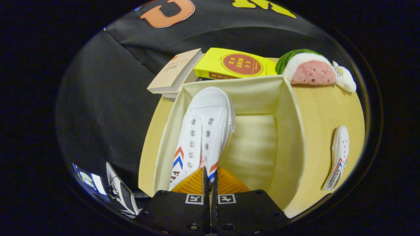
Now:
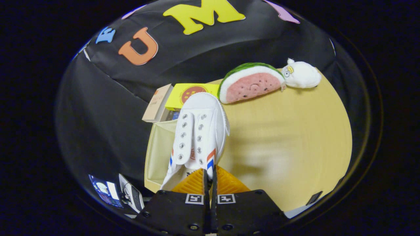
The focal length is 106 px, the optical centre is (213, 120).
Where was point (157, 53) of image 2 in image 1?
[190, 16]
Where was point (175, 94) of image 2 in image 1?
[212, 58]
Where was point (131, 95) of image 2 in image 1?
[137, 64]
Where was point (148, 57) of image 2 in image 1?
[177, 19]
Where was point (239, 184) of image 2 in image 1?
on the gripper
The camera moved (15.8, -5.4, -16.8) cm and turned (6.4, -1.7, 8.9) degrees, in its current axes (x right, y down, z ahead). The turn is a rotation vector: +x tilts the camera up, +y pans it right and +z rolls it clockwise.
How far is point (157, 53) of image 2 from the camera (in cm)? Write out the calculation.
In image 1: (190, 16)
Lens distortion: too large to triangulate
Depth: about 44.4 cm
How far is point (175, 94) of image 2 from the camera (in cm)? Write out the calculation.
In image 1: (212, 58)
Lens distortion: too large to triangulate
Depth: about 47.9 cm
